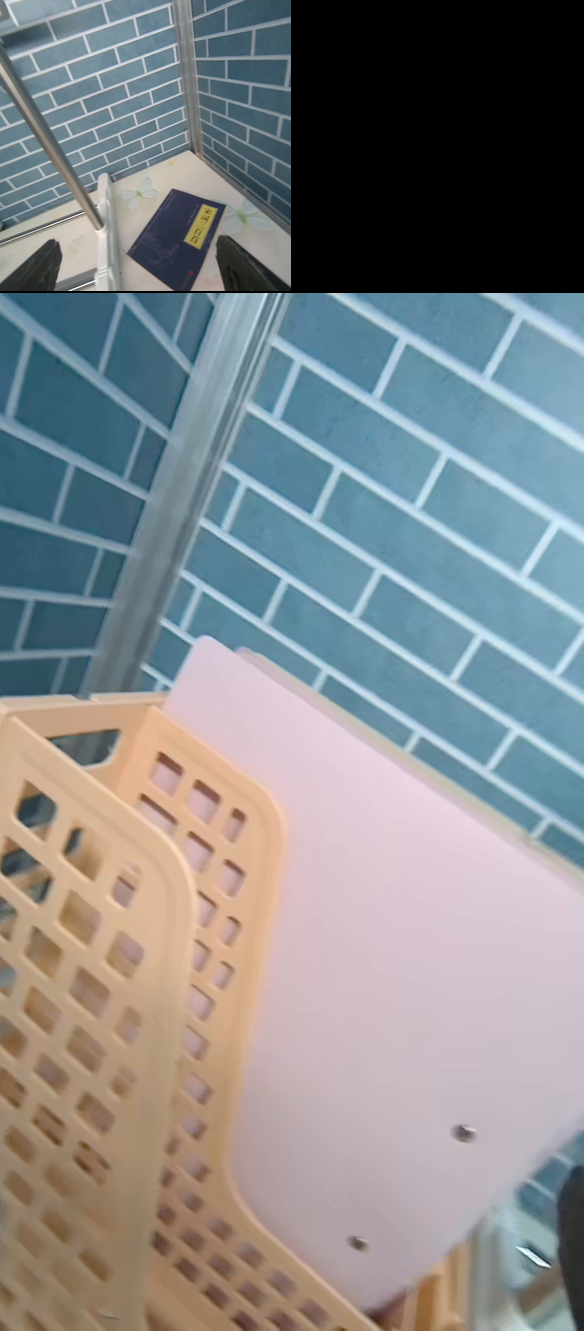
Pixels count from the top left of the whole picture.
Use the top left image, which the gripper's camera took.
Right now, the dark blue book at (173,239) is 0.269 m from the gripper tips.
